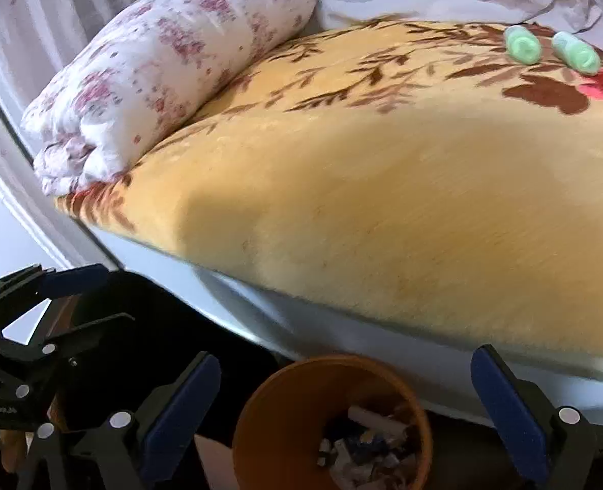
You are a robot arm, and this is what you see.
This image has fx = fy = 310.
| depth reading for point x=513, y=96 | 9.5 in |
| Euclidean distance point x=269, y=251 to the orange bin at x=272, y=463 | 15.1 in |
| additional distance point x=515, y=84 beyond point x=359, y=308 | 3.2 in |
